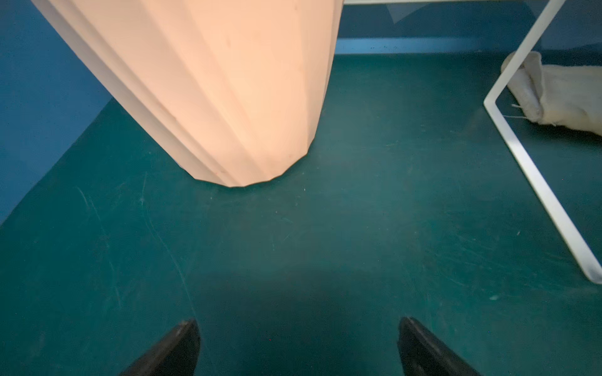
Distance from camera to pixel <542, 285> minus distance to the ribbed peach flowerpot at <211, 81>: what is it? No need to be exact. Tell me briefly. By about 2 in.
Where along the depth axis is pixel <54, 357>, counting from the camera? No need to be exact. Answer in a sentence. The camera is 5 in from pixel <54, 357>.
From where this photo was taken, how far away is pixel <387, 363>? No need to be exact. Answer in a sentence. Pixel <387, 363> sits about 5 in away.
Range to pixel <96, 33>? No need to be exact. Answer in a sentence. The camera is 3 in from pixel <96, 33>.
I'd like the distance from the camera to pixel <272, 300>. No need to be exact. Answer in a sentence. That's 5 in.
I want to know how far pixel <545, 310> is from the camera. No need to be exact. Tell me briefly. Depth: 5 in.
